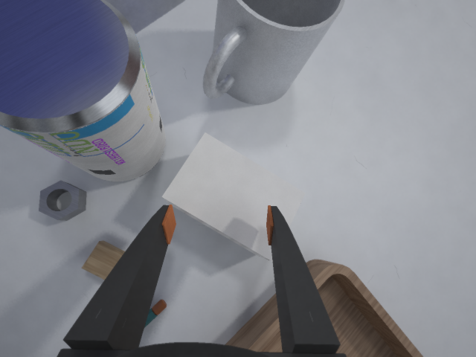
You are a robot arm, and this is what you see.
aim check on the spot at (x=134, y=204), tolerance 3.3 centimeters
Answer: no
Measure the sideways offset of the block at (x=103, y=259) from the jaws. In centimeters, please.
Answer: 8.7 centimeters left
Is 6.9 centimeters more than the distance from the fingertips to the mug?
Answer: no
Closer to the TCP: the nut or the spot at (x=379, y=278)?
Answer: the nut
